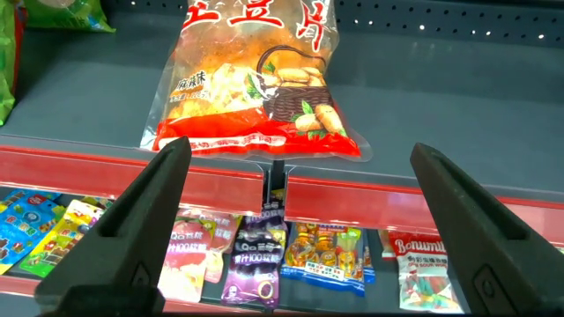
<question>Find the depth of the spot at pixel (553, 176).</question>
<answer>~25.8 cm</answer>
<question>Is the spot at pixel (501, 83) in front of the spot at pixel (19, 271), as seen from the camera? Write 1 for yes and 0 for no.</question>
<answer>1</answer>
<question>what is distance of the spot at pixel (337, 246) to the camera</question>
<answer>~60.4 cm</answer>
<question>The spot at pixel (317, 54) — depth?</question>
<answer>~26.1 cm</answer>
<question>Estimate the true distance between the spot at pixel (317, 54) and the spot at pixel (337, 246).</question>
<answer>~44.8 cm</answer>
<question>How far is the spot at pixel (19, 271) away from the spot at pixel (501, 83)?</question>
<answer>~89.0 cm</answer>
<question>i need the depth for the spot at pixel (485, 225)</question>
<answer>~8.0 cm</answer>
